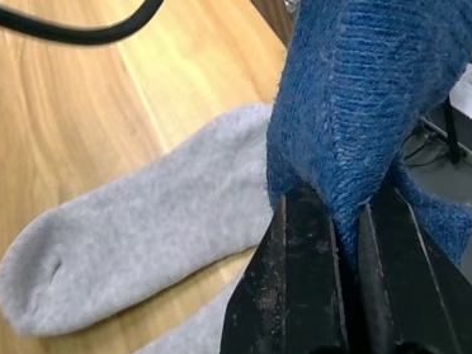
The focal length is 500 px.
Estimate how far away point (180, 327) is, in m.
0.240
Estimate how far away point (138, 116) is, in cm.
33.1
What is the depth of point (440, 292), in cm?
6.5
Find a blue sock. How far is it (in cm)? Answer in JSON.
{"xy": [395, 15], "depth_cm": 8.3}
